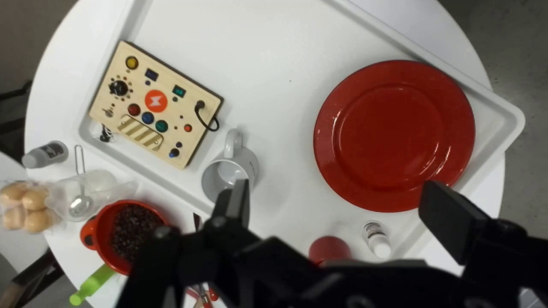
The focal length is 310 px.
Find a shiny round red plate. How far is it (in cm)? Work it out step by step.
Position in the image: (391, 136)
Edges: (323, 177), (463, 92)
Size in the image = sqrt((463 - 323)^2 + (177 - 92)^2) = 164 px
Actual size ≈ 26.2 cm
Distance from the camera = focal length * actual size / size in the image = 310 * 26.2 / 164 = 49.5 cm
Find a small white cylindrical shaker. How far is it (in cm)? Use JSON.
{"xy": [376, 239], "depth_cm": 53.8}
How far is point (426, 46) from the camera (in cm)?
51.4
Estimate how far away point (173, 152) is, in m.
0.564
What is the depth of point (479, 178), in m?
0.534
